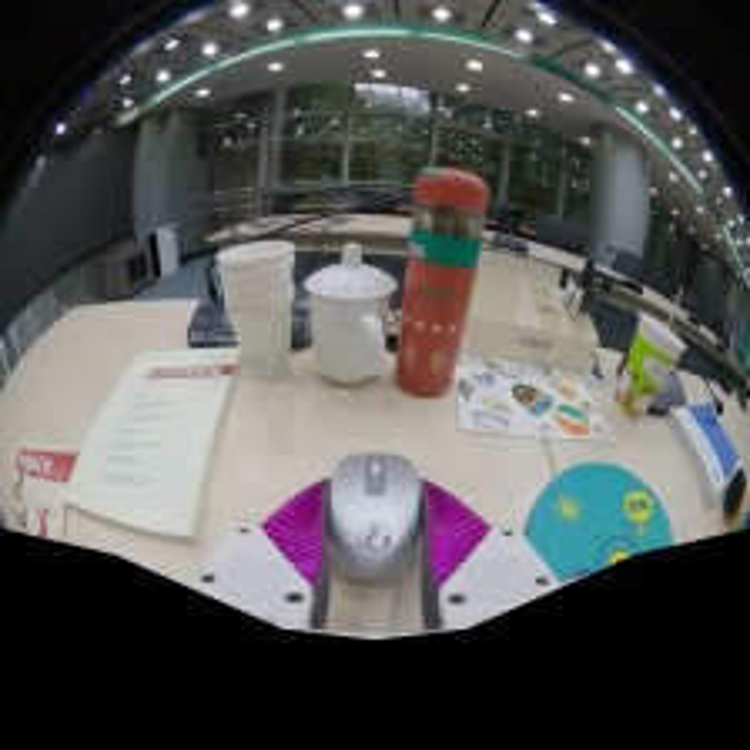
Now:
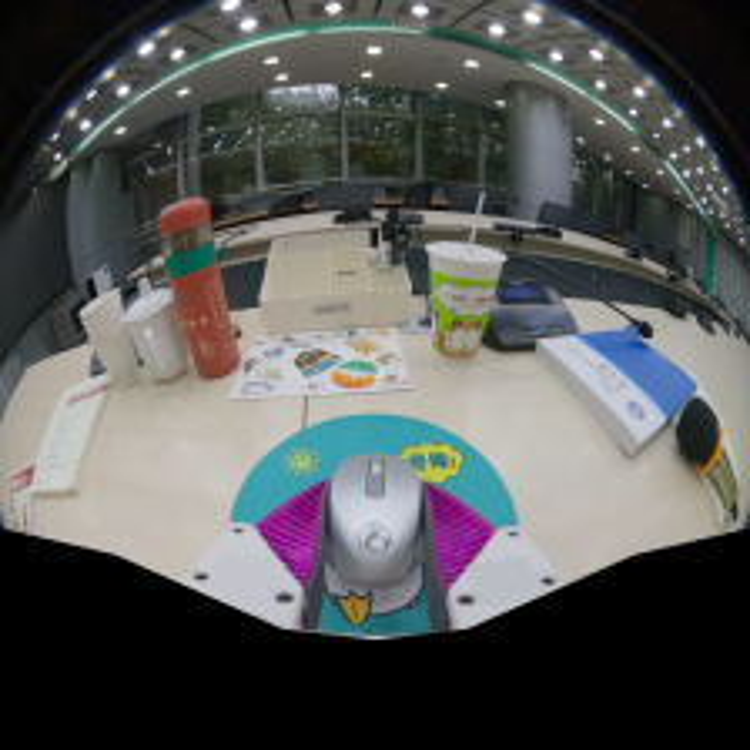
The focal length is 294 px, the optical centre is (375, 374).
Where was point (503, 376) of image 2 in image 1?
[656, 437]
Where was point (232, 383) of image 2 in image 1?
[456, 408]
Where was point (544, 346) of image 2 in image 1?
[674, 415]
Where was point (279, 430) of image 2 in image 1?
[536, 474]
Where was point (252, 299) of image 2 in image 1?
hidden
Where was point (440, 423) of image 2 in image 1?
[636, 474]
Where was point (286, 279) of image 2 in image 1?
[487, 297]
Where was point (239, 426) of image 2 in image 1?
[491, 467]
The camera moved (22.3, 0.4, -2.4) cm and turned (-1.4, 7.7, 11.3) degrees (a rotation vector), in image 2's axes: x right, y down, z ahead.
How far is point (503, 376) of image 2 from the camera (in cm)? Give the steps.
Match in image 1: (656, 437)
Lens distortion: too large to triangulate
Depth by eye ≈ 33.4 cm
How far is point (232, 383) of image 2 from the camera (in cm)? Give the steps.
Match in image 1: (456, 408)
Lens distortion: too large to triangulate
Depth by eye ≈ 33.2 cm
